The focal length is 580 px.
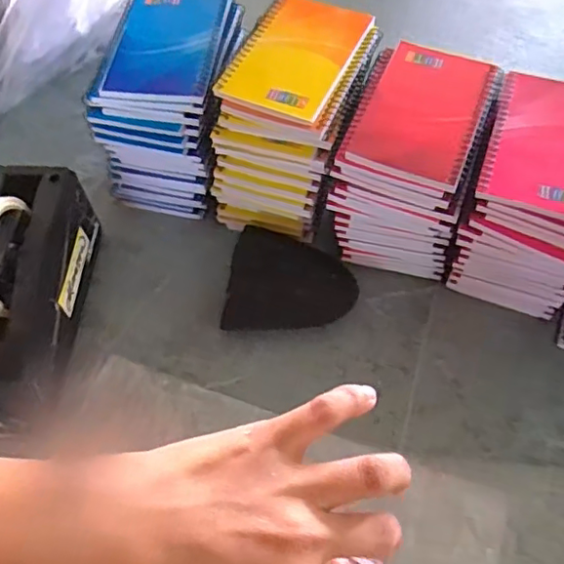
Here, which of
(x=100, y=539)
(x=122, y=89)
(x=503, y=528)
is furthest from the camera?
(x=122, y=89)

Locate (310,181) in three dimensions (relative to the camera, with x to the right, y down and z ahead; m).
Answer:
(0.023, -0.080, 0.466)

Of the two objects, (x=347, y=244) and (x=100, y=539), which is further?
(x=347, y=244)

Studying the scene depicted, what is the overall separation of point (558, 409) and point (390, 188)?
0.216 metres

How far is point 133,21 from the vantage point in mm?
496

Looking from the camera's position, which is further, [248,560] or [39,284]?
[39,284]

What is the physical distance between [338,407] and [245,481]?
4.8 cm

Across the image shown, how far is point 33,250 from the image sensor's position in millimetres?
436

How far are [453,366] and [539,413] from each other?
7.2 cm

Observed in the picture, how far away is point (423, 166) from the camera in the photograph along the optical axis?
0.411 m

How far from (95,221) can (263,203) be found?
15.5 cm

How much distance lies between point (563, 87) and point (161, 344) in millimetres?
384

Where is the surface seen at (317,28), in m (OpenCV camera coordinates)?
(0.029, -0.206, 0.471)

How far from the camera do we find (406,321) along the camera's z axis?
49.2 centimetres

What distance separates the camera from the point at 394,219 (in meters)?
0.444

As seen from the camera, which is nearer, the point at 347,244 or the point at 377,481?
the point at 377,481

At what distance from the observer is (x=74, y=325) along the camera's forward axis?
483mm

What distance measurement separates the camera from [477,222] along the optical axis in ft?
1.376

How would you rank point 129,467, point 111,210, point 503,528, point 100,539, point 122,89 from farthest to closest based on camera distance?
point 111,210 > point 122,89 > point 503,528 > point 129,467 > point 100,539

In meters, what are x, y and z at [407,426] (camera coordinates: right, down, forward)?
(0.096, 0.111, 0.444)

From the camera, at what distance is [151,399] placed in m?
0.465

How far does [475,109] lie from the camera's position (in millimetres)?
436

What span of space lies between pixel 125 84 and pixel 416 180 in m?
0.237
